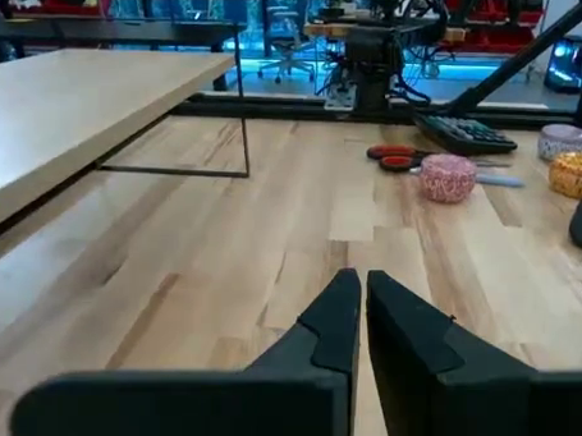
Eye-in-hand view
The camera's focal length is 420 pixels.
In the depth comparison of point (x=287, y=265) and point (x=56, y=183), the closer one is point (x=56, y=183).
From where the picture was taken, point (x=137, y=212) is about 44.7 cm away.
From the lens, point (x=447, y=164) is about 46.9 cm away.
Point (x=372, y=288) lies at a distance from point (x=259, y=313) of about 22.2 cm.
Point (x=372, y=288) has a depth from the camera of 9.2 cm.
